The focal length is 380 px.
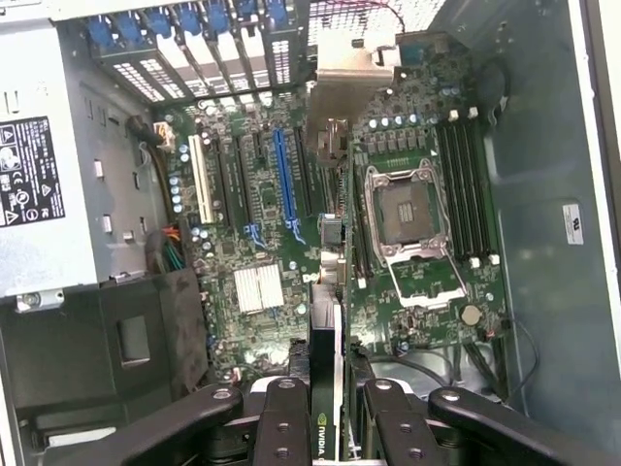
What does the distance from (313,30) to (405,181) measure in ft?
0.538

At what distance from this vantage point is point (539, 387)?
35.7 centimetres

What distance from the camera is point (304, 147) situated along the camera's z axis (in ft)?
1.260

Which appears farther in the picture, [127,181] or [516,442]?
[127,181]

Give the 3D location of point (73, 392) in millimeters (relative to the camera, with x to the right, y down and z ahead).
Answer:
(-149, 98, 237)

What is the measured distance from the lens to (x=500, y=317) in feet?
1.286

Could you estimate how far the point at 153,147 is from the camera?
1.163 feet

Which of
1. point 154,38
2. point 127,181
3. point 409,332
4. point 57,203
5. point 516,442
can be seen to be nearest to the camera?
point 516,442

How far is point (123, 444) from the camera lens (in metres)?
0.076

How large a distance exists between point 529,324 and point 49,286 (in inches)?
15.54

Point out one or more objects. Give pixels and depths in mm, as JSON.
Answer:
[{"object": "bare processor socket", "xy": [407, 210], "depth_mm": 387}, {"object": "motherboard", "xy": [251, 291], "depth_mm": 378}]

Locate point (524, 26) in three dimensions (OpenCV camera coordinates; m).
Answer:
(0.168, -0.165, 0.295)

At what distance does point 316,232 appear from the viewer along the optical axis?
385 millimetres

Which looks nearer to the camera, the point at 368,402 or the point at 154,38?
the point at 368,402

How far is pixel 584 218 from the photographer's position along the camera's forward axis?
268 mm

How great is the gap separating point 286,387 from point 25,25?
0.901 ft

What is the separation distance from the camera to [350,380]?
0.121 meters

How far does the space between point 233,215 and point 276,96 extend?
127 mm
